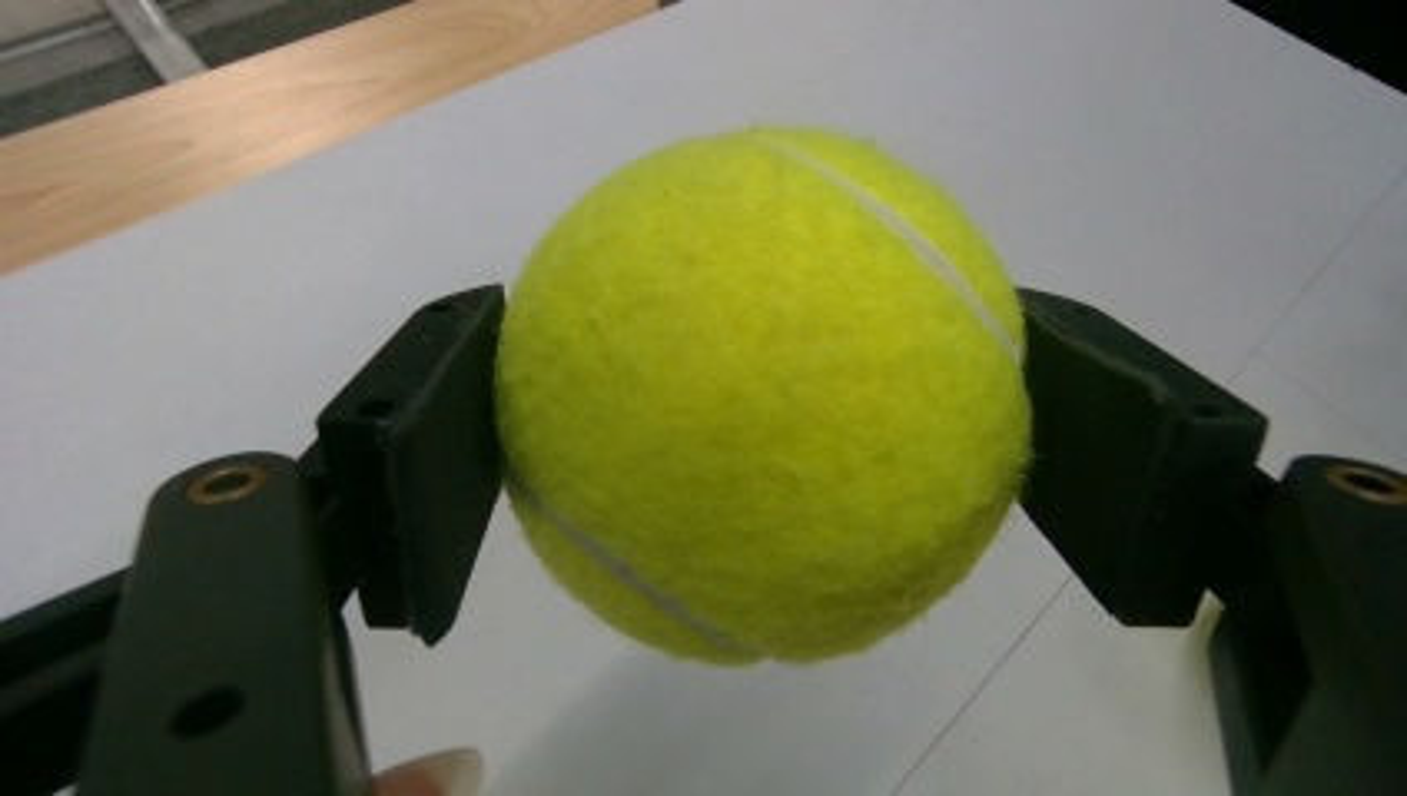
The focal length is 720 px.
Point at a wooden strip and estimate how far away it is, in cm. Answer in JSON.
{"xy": [101, 170], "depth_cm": 29.8}
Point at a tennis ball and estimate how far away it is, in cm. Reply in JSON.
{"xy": [764, 409], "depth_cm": 7.7}
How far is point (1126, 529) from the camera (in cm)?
8.3
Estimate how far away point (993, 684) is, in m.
0.203
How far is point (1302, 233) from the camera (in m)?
0.325
